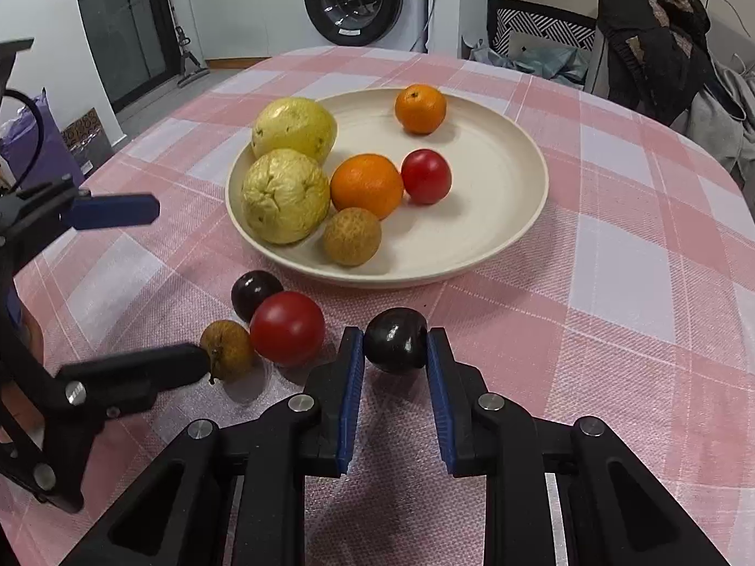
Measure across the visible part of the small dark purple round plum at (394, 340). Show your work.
Physical size ≈ 2.4 cm
Edges: (394, 373), (396, 307)
Size in pixels = sqrt((396 - 394)^2 + (373 - 307)^2) = 66 px
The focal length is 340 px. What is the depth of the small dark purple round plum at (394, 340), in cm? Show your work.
Distance from the camera = focal length * physical size / size in pixels = 340 * 2.4 / 66 = 12.4 cm
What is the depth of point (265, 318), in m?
0.120
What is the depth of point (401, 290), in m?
0.161
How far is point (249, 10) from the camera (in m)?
1.401
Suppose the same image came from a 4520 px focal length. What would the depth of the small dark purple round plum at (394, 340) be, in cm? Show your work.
Distance from the camera = focal length * physical size / size in pixels = 4520 * 2.4 / 66 = 164.4 cm
